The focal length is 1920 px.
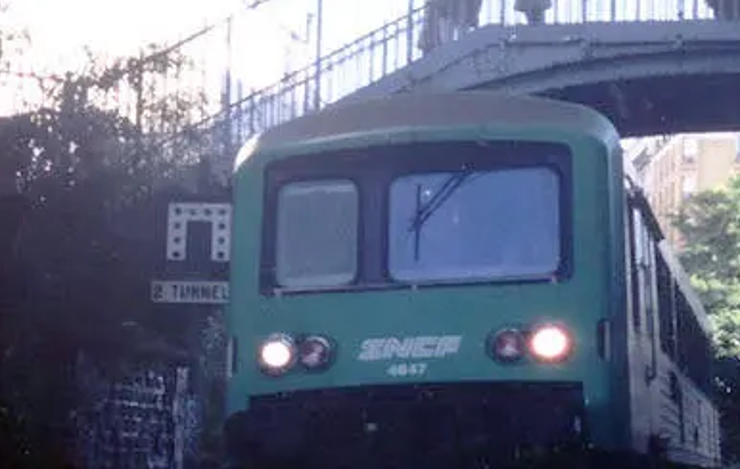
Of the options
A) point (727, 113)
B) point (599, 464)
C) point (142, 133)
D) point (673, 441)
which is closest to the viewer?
point (599, 464)

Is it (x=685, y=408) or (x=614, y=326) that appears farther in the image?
(x=685, y=408)

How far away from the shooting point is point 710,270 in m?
68.0

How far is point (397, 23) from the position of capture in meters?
20.5

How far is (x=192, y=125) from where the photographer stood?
18.7m

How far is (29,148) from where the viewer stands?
15831 millimetres

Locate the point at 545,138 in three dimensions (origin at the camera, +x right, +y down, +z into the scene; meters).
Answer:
(1.06, -0.58, 11.61)

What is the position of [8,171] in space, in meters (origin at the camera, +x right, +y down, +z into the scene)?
(-2.94, -0.51, 15.71)

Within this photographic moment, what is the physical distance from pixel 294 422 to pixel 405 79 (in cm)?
884

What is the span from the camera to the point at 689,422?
16.8 metres

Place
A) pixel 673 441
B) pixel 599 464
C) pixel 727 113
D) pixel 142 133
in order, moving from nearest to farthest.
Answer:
1. pixel 599 464
2. pixel 673 441
3. pixel 142 133
4. pixel 727 113

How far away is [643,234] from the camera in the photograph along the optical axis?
1293 centimetres

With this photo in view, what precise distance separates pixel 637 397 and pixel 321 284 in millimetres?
2054

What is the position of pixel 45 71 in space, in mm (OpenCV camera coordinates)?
(-2806, -1406, 16669)

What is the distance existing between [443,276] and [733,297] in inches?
2077

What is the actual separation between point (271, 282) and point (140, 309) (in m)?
4.79

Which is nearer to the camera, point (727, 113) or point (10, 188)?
point (10, 188)

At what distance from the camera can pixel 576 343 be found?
11.1 meters

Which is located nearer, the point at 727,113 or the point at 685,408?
the point at 685,408

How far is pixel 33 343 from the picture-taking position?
1581 cm

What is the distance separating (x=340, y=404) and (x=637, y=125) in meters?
12.7

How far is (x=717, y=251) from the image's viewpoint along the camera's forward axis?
223ft

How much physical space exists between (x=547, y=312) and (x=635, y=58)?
30.3 feet
